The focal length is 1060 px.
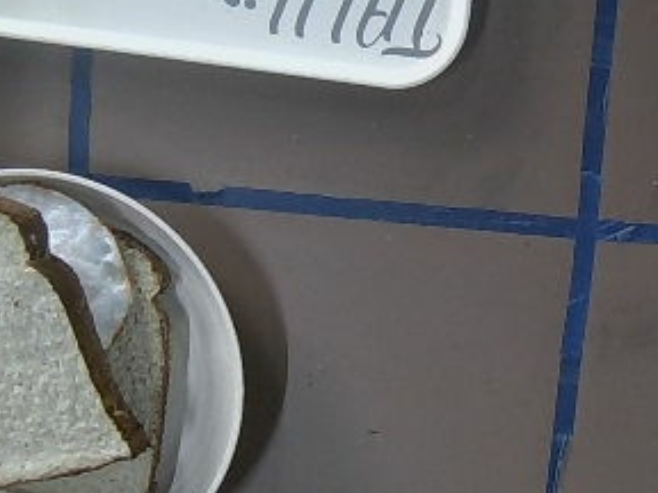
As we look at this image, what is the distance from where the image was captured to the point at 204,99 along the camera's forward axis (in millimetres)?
523

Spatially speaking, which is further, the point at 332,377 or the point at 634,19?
the point at 332,377

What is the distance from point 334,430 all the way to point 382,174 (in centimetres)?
12.8

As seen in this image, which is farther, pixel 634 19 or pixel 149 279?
pixel 149 279

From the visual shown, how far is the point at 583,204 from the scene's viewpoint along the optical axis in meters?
0.495

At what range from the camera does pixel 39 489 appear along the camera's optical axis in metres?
0.536

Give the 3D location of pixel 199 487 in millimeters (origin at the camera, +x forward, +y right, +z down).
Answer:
(517, -61, 115)

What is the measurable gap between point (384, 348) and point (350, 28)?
15.3cm

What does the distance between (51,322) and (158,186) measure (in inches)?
3.33

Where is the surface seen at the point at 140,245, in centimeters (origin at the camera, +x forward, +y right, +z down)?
(51.9, -8.7, 0.0)

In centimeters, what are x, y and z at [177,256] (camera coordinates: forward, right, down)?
(51.8, -7.1, 0.5)

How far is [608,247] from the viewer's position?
0.495 metres

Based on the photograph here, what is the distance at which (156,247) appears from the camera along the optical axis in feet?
1.724

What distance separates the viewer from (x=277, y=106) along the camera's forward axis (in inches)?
20.35

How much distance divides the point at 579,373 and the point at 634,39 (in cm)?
16.0

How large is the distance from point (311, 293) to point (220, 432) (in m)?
0.079

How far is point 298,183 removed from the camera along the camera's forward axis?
0.519 m

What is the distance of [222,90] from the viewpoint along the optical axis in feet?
1.709

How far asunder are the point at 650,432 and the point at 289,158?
21.9 centimetres

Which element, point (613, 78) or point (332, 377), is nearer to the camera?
point (613, 78)

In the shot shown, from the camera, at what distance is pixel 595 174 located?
1.618 feet
